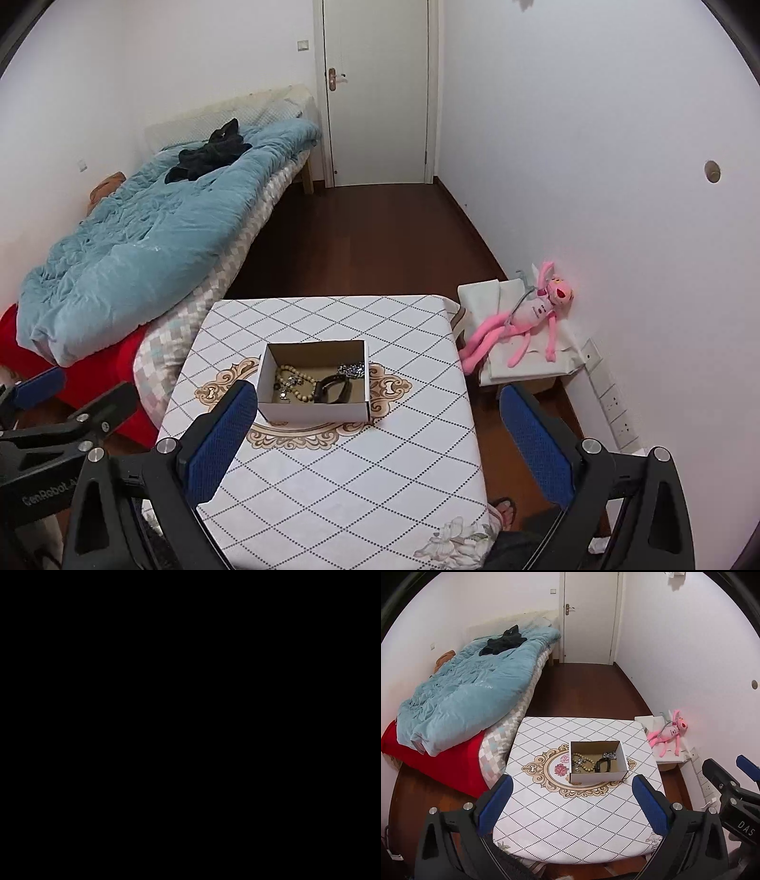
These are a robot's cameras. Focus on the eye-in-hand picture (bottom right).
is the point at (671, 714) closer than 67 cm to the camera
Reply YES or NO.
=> NO
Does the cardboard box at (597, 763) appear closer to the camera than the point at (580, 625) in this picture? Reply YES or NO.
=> YES
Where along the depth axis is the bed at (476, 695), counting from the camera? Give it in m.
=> 0.504
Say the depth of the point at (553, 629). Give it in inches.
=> 59.5
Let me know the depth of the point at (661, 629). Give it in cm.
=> 87.8
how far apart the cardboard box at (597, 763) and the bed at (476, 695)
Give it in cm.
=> 55.4
